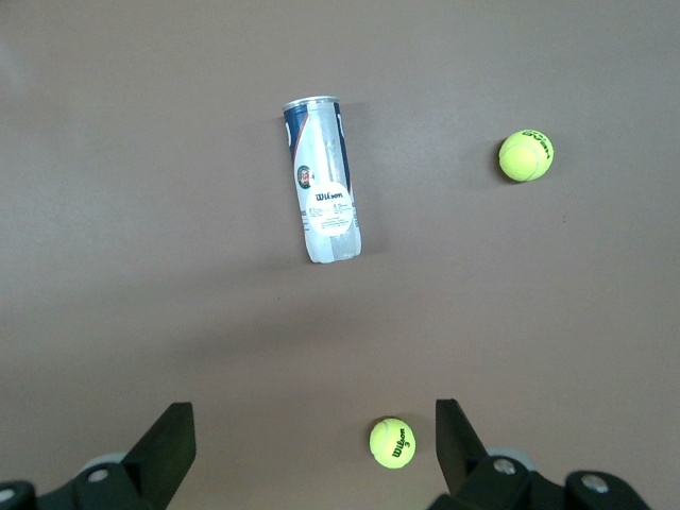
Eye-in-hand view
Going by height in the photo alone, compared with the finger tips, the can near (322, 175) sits higher.
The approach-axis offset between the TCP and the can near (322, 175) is 37.5 cm.
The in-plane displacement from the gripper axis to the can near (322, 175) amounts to 1.1 cm left and 12.0 cm up.
